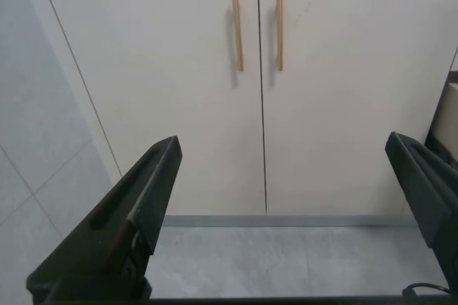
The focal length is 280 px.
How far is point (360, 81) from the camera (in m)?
0.588
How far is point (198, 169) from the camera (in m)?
0.727
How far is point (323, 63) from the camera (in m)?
0.566
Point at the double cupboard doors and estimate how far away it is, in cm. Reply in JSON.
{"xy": [265, 101], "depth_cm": 61.3}
